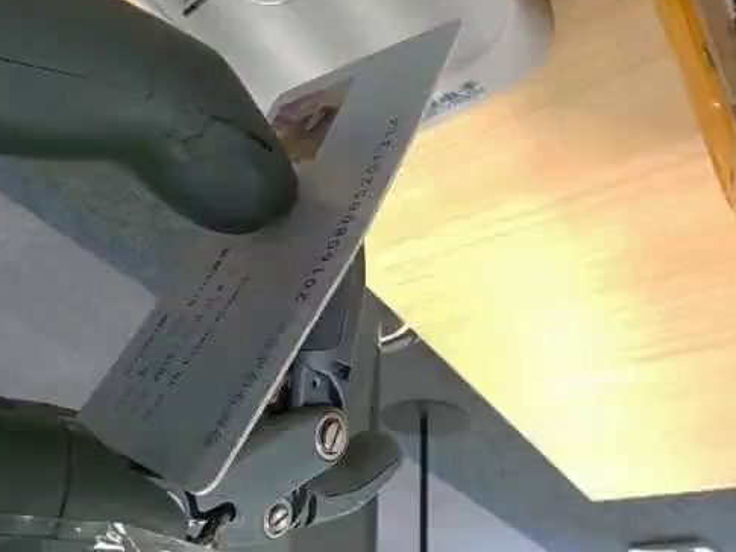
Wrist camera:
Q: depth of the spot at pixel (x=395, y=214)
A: About 28.6 cm.
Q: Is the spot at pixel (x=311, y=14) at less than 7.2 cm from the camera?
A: no
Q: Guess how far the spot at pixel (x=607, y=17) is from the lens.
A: Roughly 21.2 cm.
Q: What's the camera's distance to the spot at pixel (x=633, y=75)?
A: It's about 22.9 cm away.
